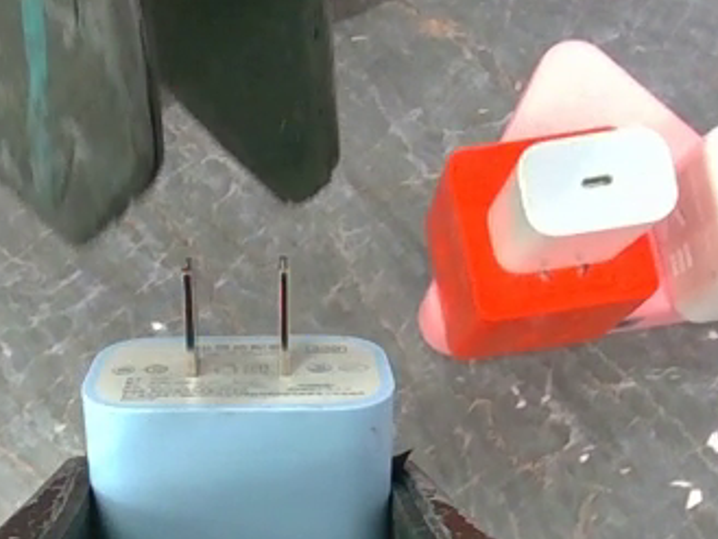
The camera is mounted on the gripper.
Measured from the camera, pixel 699,354 is 39.2 centimetres away.
The image puts pixel 422,487 at a depth of 12.6 centimetres.
Pixel 223,446 has a depth from the camera of 11.8 centimetres.
